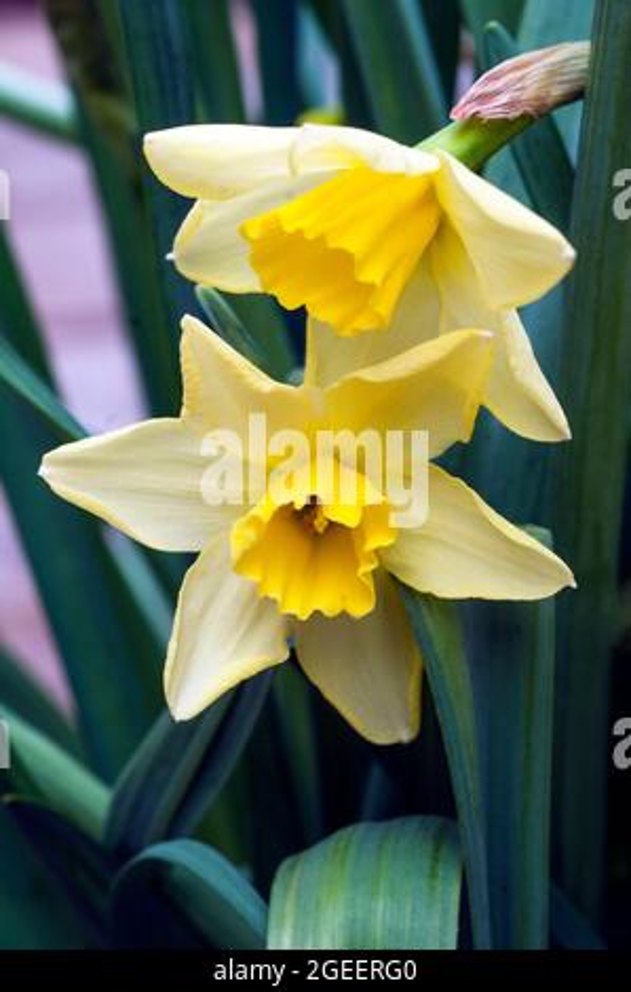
Query: how big is the yellow flower located at (304,524) lengthwise
Give it in centimetres.
Result: 7.2 cm
Query: What does the pink papery bud sheath measure across in centimetres?
Result: 0.9 cm
Query: Compute the norm of the vector from the yellow flower located at (304,524) to the pink papery bud sheath located at (528,85). Give it in centimetres.
Result: 6.6 cm
Query: From the image, estimate how long the flower petal located at (266,155) really is. Give it in centimetres.
Result: 3.6 cm
